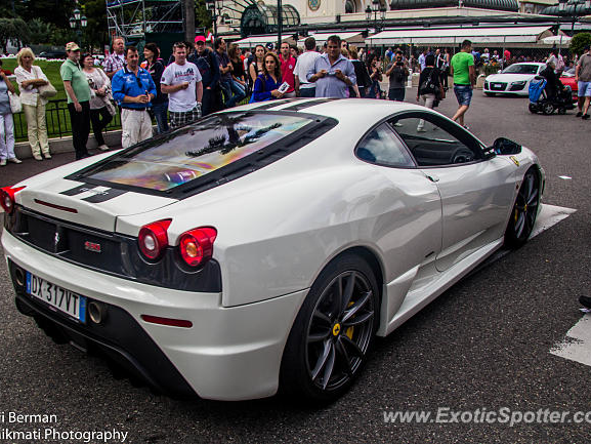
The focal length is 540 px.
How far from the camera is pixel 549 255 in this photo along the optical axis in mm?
4548

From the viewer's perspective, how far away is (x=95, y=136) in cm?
965

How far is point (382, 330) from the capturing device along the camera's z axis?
9.38 ft

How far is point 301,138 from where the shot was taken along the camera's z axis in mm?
2869

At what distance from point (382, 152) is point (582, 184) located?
5274 millimetres

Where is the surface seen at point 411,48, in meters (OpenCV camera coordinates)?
(9.35, -13.97, 43.12)

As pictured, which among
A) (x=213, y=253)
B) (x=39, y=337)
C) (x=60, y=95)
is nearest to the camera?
(x=213, y=253)

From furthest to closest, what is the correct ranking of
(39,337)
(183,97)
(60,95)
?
(60,95)
(183,97)
(39,337)

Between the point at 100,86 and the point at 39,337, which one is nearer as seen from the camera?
the point at 39,337

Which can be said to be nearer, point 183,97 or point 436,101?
point 183,97

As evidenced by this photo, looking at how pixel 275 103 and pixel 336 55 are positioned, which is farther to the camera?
pixel 336 55

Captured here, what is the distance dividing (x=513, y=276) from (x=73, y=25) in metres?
44.3

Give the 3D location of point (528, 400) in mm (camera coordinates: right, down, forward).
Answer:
(1136, 871, 2603)

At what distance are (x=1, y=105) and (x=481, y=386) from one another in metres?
8.03

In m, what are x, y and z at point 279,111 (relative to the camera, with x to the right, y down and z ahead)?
(-0.10, -0.69, 3.35)

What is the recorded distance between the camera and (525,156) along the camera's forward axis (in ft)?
14.7

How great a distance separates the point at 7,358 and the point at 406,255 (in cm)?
229

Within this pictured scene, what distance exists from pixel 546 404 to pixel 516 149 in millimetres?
2259

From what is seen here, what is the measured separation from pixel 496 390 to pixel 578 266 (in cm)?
217

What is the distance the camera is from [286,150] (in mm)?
2764

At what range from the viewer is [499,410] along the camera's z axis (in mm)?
2535

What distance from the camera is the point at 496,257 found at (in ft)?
14.7

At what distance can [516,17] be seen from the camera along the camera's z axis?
46641mm
